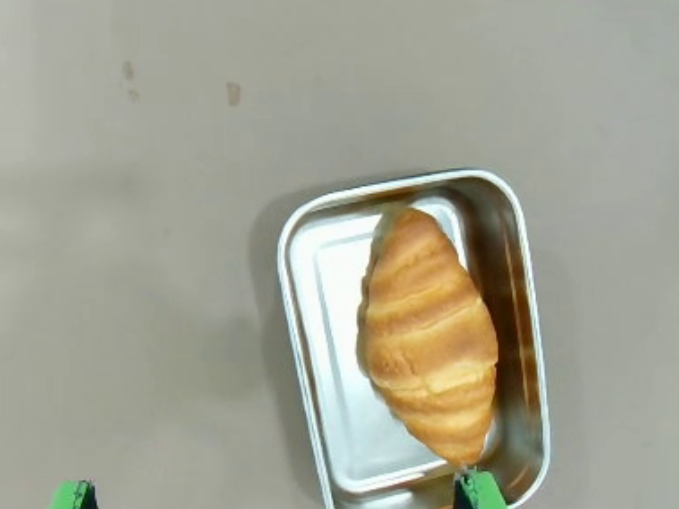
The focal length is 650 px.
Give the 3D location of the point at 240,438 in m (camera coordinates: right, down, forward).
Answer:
(-0.055, 0.104, 0.355)

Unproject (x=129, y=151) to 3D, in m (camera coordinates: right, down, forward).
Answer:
(-0.111, -0.057, 0.335)

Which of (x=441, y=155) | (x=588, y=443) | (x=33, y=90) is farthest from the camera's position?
(x=588, y=443)

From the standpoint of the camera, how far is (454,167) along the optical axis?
37.1 cm

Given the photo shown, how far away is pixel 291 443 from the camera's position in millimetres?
361

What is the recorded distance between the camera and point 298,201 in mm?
355

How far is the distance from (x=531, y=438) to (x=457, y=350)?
7.5cm

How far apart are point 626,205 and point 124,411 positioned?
13.14 inches

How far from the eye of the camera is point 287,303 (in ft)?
1.07

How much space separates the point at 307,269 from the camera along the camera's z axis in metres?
0.36

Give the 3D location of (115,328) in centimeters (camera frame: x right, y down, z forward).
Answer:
(-12.2, 4.0, 33.8)

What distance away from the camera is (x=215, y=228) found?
13.65 inches

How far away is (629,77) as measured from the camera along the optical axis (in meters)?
0.39

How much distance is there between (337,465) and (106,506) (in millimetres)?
138

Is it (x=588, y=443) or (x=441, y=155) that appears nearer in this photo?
(x=441, y=155)

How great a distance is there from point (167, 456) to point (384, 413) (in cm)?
12.7

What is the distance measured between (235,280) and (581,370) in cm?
22.5

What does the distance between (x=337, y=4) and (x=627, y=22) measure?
7.84 inches

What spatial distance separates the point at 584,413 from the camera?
0.40 metres

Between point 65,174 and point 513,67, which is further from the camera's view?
point 513,67

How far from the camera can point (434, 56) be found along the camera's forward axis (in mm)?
367

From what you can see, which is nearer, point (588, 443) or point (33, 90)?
point (33, 90)

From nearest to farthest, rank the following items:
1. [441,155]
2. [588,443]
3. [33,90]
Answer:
[33,90], [441,155], [588,443]
